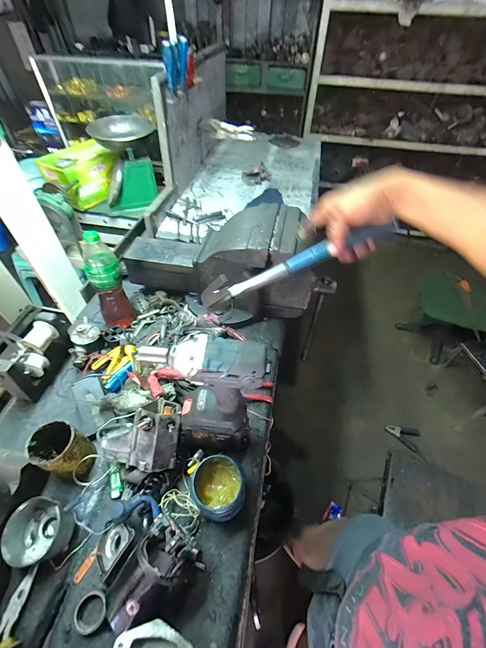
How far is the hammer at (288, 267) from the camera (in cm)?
45.7
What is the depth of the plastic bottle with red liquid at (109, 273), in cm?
72.0
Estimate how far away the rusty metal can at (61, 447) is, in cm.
53.3
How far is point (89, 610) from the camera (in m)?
0.426
